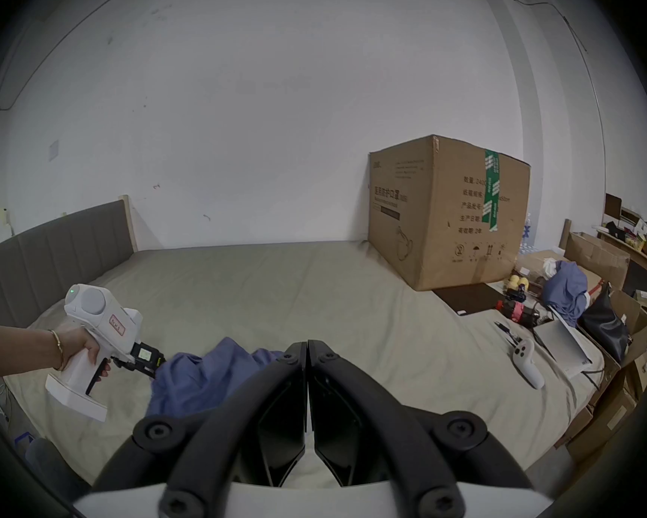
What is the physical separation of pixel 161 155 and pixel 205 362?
1.187 meters

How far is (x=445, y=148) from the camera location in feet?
1.646

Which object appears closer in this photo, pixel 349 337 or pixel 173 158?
pixel 349 337

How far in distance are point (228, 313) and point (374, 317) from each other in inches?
15.53

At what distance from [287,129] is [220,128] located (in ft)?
1.188

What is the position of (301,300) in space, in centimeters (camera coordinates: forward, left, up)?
(61.5, 6.3, -12.2)

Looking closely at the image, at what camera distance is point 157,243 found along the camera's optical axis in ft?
3.514

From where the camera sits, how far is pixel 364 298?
0.626 m

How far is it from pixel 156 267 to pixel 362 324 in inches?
37.23

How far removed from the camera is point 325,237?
1.196m

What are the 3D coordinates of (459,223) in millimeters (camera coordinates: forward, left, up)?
(588, -435, 109)

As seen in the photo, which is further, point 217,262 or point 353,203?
point 353,203

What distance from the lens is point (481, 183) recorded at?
545 mm

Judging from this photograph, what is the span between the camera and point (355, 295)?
643 mm

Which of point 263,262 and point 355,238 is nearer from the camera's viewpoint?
point 263,262

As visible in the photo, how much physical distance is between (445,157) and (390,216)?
38.3 centimetres

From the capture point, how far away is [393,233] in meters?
0.852

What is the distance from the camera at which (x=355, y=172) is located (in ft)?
3.545

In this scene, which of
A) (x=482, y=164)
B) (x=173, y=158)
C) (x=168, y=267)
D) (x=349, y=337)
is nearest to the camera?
(x=349, y=337)

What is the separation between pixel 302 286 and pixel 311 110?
888 millimetres

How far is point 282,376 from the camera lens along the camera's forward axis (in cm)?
7.3

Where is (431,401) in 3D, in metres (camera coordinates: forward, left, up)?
(0.296, -0.195, -0.252)

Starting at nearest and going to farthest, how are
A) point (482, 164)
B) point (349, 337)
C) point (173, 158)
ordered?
point (349, 337) < point (482, 164) < point (173, 158)
